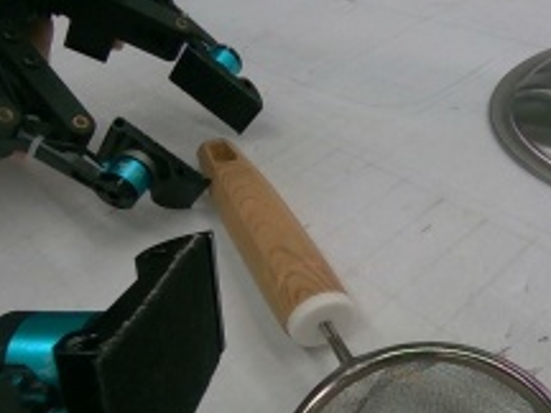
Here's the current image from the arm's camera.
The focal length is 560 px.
Give the 3D distance separating the white gridded mat @ [440, 192] and the spot at [312, 57]. Give it in inches. Digits only.
Answer:
6.0
camera to the white gridded mat @ [440, 192] distance pls
Give it in inches. Digits only.
Answer:
8.1
The spot at [271, 197] is how far from the spot at [205, 258]? Give it in inches. Digits only.
Answer:
4.0
ok so the spot at [312, 57] and the spot at [524, 398], which one is further away from the camera in this shot
Answer:
spot at [312, 57]
Using depth, how far is the spot at [358, 370] from the spot at [524, 398]? Give it in inches. Digits only.
Answer:
1.7
The spot at [205, 258] vs the spot at [133, 174], which is nearer the lens?
Answer:
spot at [205, 258]
Not the pixel distance, the real one: how far is the spot at [411, 161] from the spot at [133, 174]? Give it in inches. Digits only.
Answer:
4.2
